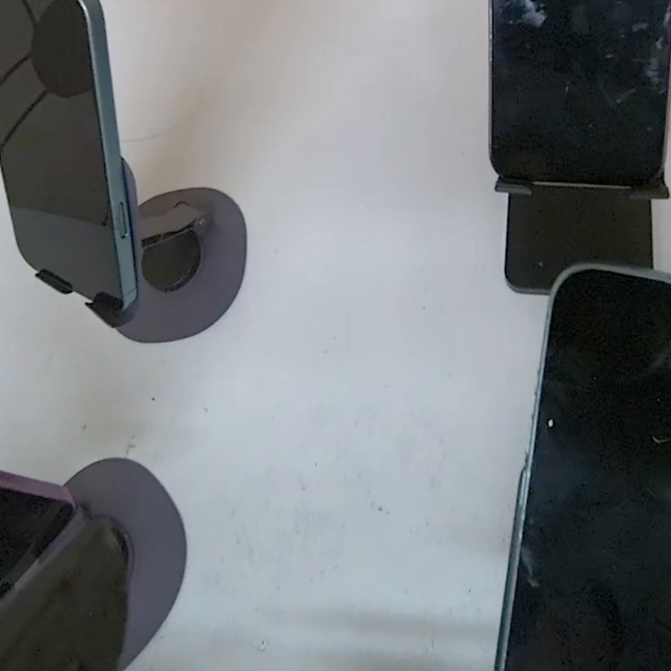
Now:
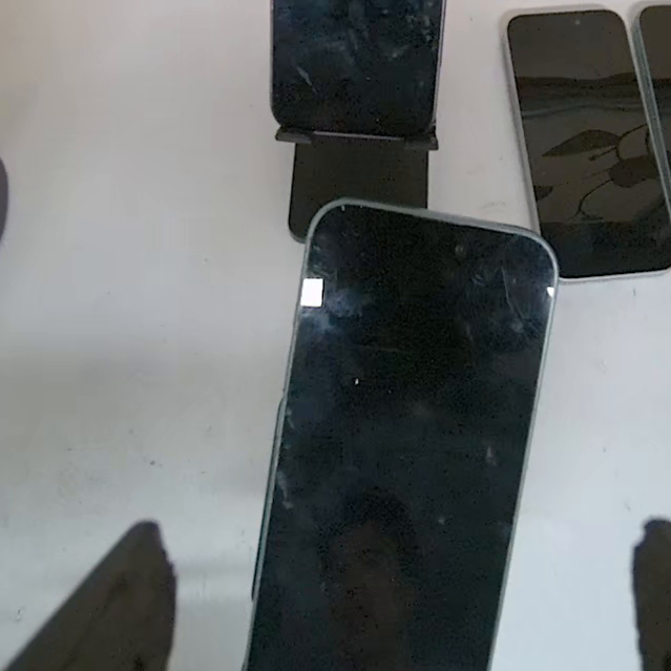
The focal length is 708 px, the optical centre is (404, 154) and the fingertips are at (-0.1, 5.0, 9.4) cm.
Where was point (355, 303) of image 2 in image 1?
[602, 373]
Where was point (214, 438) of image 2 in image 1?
[439, 488]
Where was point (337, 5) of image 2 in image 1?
[558, 53]
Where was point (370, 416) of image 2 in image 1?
[620, 495]
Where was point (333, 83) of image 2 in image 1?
[554, 132]
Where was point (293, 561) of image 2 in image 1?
[540, 644]
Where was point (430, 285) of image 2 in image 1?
out of view
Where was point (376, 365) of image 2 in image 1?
[627, 441]
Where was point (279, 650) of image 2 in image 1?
out of view
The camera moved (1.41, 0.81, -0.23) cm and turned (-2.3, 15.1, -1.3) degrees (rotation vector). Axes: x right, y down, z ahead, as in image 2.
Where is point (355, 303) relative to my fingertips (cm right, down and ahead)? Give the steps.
In image 1: (602, 373)
Lens distortion: small
Without the rotation = (602, 373) rotated by (2.3, -15.1, 1.3) degrees = (405, 337)
Parallax in x = 405 − 355 = 50 px
Pixels from centre = 405 − 404 = 1 px
Depth = (focal length × move right − pixels from centre × move ahead) ÷ parallax = (708 × 1.41 − 1 × (-0.23)) ÷ 50 = (998.28 − (-0.23)) ÷ 50 = 998.51 ÷ 50 = 20.0 cm
Right of the camera ≈ -1.4 cm
Down from the camera ≈ 3.9 cm
Offset = (right, down, depth) − fingertips = (-1.4, 3.9, 20.0) − (-0.1, 5.0, 9.4) = (-1.3, -1.1, 10.6) cm
Between the fingers? no
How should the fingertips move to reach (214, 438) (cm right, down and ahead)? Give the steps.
In image 1: (439, 488)
Lens distortion: small
Without the rotation = (439, 488) rotated by (2.3, -15.1, 1.3) degrees = (244, 460)
Parallax in x = 244 − 214 = 30 px
Pixels from centre = 244 − 404 = -160 px
Depth = (focal length × move right − pixels from centre × move ahead) ÷ parallax = (708 × 1.41 − (-160) × (-0.23)) ÷ 30 = (998.28 − 36.8) ÷ 30 = 961.48 ÷ 30 = 32.0 cm
Right of the camera ≈ -8.6 cm
Down from the camera ≈ 12.1 cm
Offset = (right, down, depth) − fingertips = (-8.6, 12.1, 32.0) − (-0.1, 5.0, 9.4) = (-8.5, 7.1, 22.6) cm
Between the fingers? no
